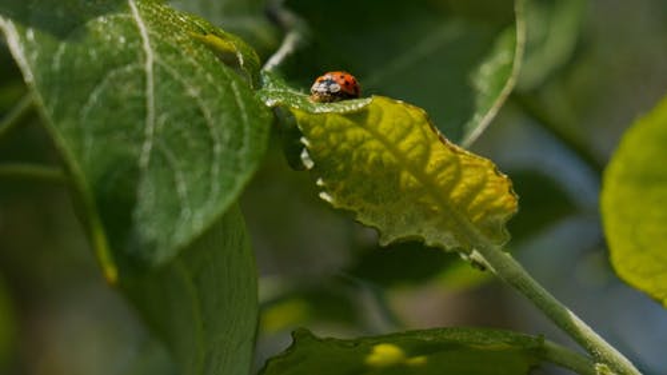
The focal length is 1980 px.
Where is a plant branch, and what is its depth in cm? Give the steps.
Position in the image: (552, 308)
Edge pixels: (478, 243), (638, 374)
Size in pixels = √((638 − 478)² + (374 − 243)²) = 207 px
Real size ≈ 2.7 cm
Distance = focal length × real size / size in pixels = 1980 × 2.7 / 207 = 25.8 cm
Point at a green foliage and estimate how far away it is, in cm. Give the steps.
Position in the image: (400, 172)
Edge pixels: (264, 98), (504, 231)
Size in pixels = √((504 − 264)² + (231 − 98)²) = 274 px
Real size ≈ 3.7 cm
Distance = focal length × real size / size in pixels = 1980 × 3.7 / 274 = 26.7 cm
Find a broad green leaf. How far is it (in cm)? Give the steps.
Position in the image: (410, 352)
Edge pixels: (268, 360), (540, 350)
Size in pixels = √((540 − 268)² + (360 − 350)²) = 272 px
Real size ≈ 3.7 cm
Distance = focal length × real size / size in pixels = 1980 × 3.7 / 272 = 26.9 cm
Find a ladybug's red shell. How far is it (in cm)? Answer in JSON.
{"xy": [335, 87], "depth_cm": 28.4}
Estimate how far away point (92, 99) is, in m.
0.23
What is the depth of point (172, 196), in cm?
22.9
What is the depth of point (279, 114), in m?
0.27
